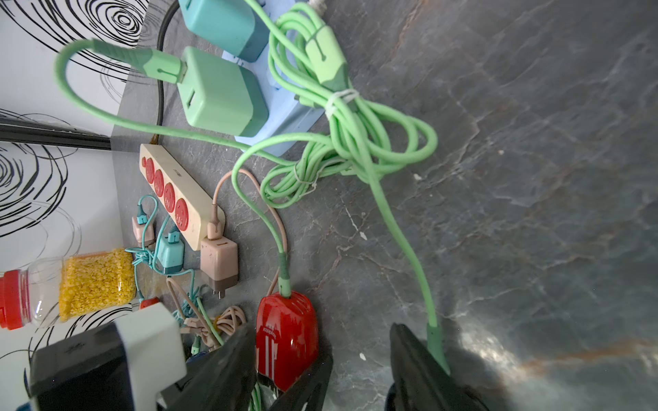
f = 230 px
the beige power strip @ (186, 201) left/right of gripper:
Left.
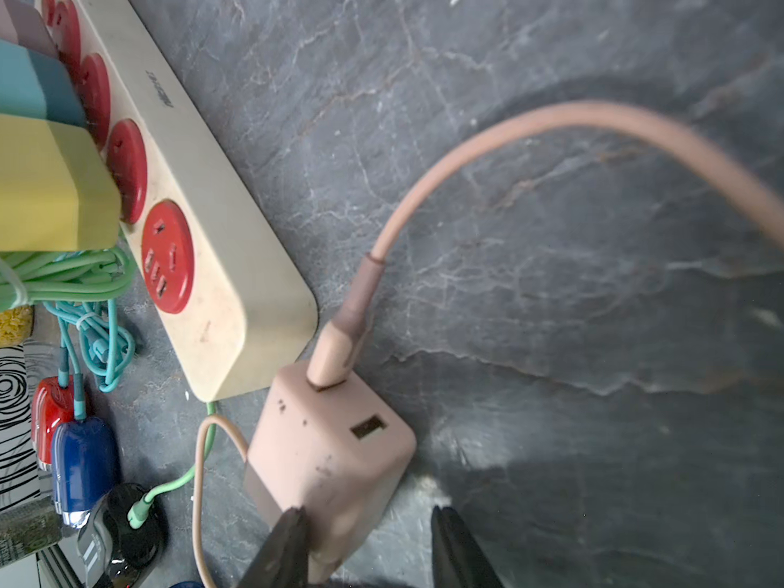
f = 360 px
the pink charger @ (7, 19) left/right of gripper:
Left.
